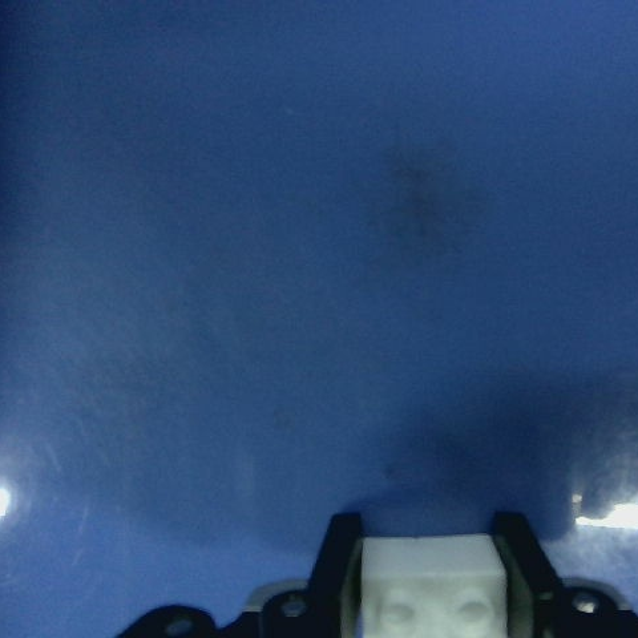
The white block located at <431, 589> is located 0.9 inches from the end effector's fingertips.
